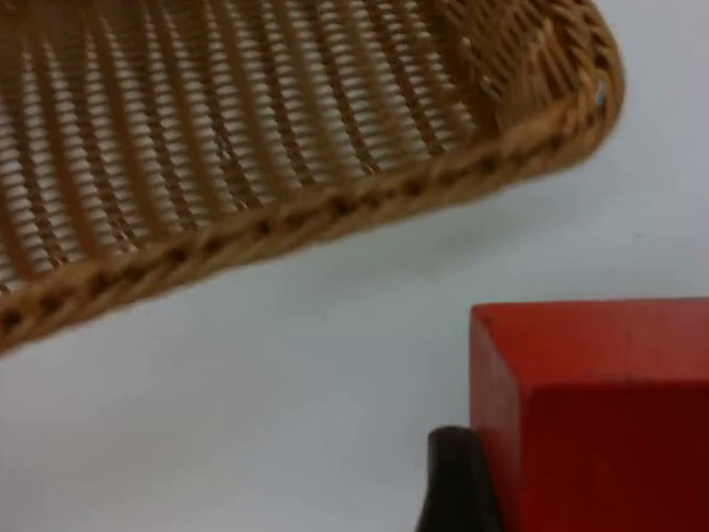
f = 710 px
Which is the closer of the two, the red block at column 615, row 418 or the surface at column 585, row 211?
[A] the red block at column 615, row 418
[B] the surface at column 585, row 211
[A]
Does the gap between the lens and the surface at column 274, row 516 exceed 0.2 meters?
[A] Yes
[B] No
[A]
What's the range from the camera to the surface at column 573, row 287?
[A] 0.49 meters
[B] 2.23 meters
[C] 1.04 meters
[A]
